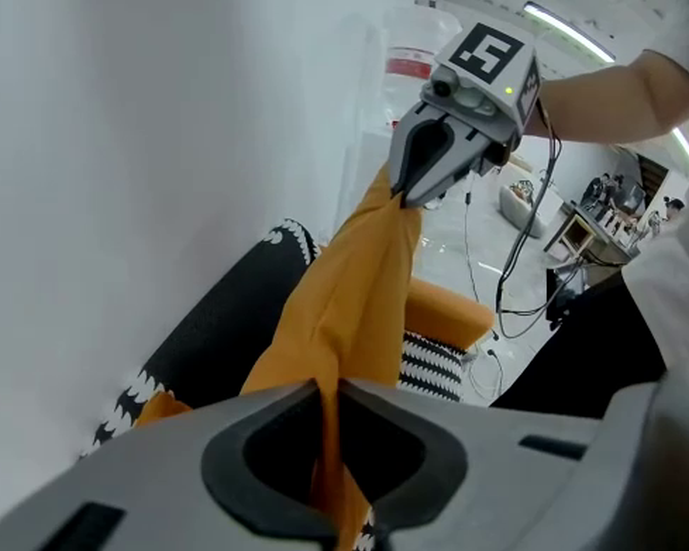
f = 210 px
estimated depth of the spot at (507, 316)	141.3 centimetres
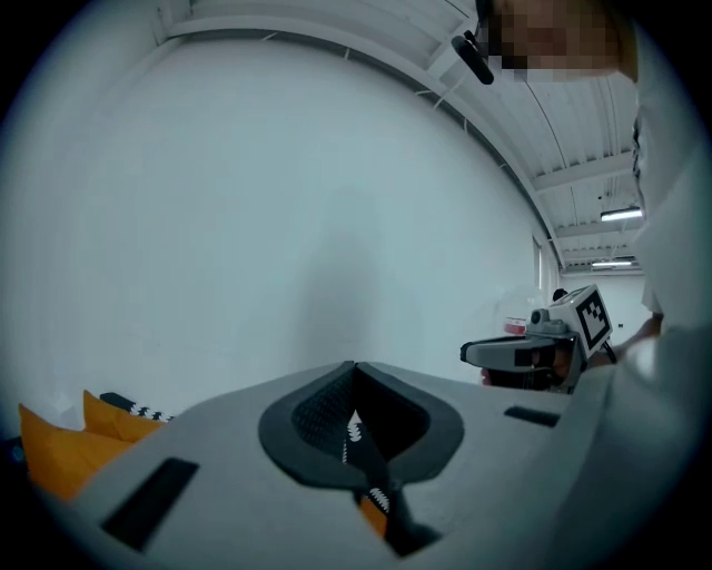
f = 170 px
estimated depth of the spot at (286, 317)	53.2 centimetres
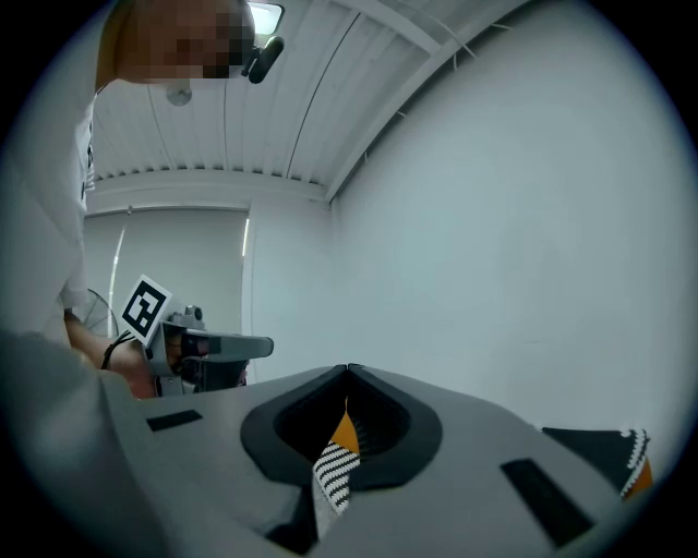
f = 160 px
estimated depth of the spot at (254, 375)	136.6 centimetres
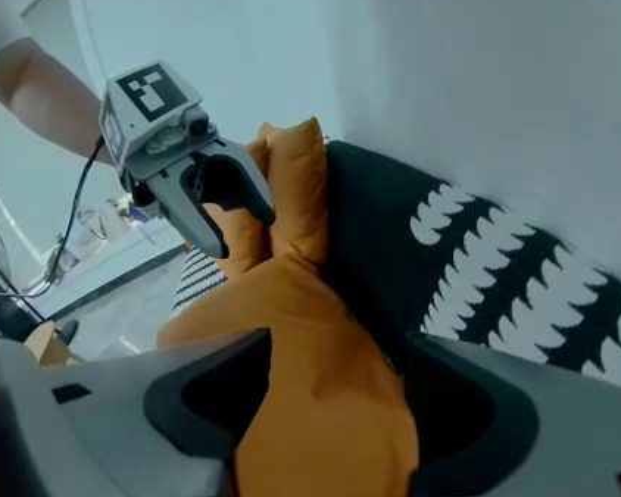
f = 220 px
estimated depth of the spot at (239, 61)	110.7 centimetres
